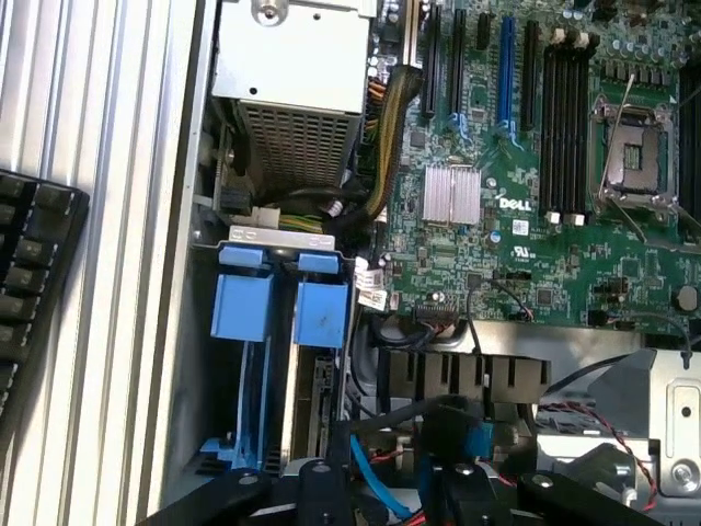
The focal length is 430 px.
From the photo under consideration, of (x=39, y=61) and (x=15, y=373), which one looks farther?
(x=39, y=61)

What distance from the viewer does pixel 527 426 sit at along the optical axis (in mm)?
244

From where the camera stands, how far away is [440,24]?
0.338 meters

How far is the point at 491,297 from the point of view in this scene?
0.328m

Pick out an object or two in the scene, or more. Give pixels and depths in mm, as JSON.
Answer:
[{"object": "square finned silver heatsink", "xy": [450, 196], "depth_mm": 321}]

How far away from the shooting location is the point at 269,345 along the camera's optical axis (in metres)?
0.211

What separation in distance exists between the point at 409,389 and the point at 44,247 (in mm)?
258

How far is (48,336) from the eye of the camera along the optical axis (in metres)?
0.314

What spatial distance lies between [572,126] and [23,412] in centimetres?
47.0

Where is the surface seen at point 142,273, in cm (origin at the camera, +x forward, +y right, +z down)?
(32.8, -15.8, 0.4)

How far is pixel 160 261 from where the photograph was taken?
0.331m

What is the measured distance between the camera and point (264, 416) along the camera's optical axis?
212mm

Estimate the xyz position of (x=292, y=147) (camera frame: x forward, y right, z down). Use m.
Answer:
(0.225, -0.030, -0.063)

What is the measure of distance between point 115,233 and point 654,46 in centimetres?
46.6

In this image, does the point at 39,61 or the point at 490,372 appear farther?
the point at 39,61

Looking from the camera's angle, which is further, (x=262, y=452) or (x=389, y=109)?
(x=389, y=109)

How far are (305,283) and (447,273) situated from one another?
0.563 ft

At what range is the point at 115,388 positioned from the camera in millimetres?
321
